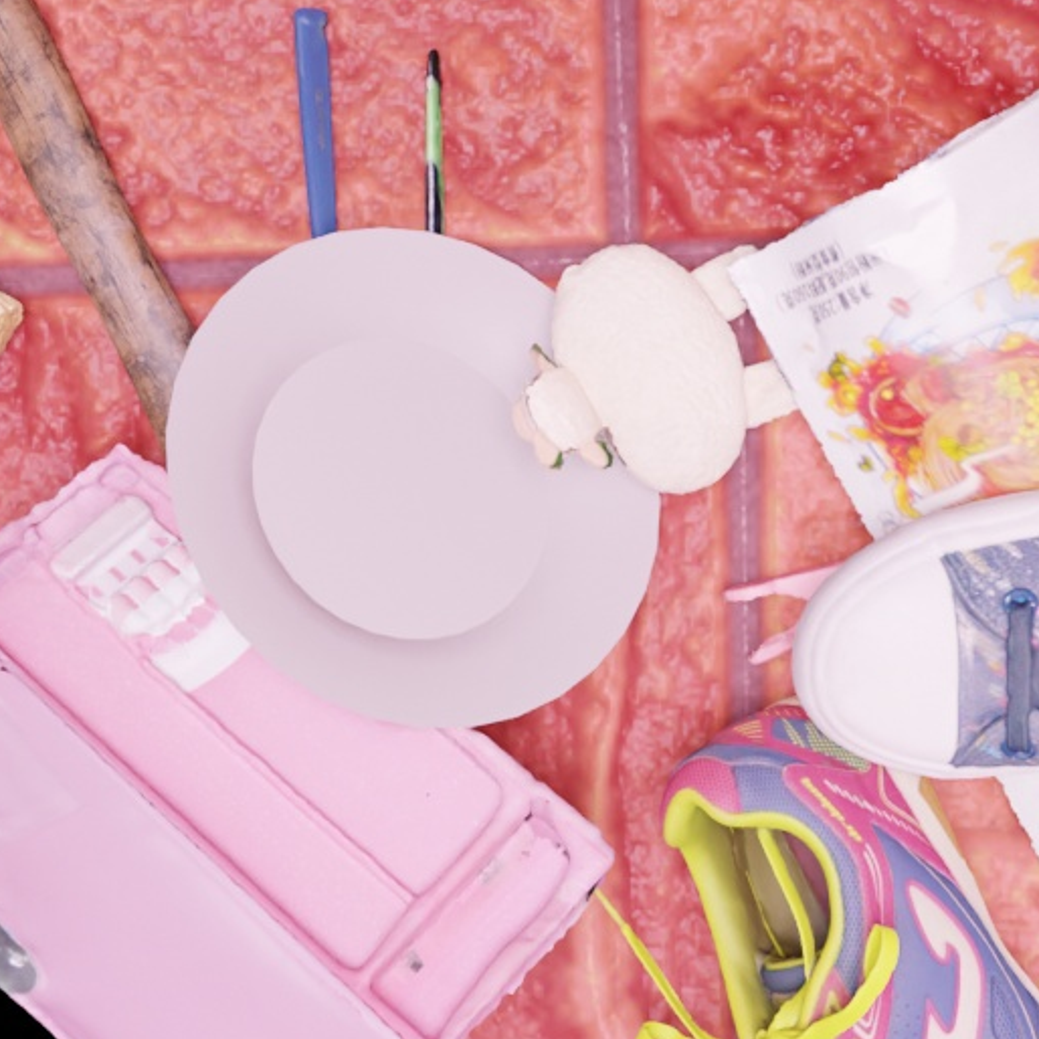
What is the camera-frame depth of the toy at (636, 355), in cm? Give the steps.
Edge pixels: (514, 408), (794, 408)
True size across the view ≈ 9.4 cm
Size in pixels = 794 - 514 = 280 px
Focal length ≈ 1850 px
Distance = focal length · true size / size in pixels = 1850 · 9.4 / 280 = 62.1 cm
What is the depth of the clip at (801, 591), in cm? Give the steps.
Edge pixels: (725, 591), (845, 564)
True size across the view ≈ 4.2 cm
Size in pixels = √((845 - 725)² + (591 - 564)²) = 123 px
Distance = focal length · true size / size in pixels = 1850 · 4.2 / 123 = 63.2 cm
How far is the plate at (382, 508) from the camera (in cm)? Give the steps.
Edge pixels: (171, 495), (661, 498)
True size across the view ≈ 16.4 cm
Size in pixels = √((661 - 171)² + (498 - 495)²) = 490 px
Distance = focal length · true size / size in pixels = 1850 · 16.4 / 490 = 61.9 cm
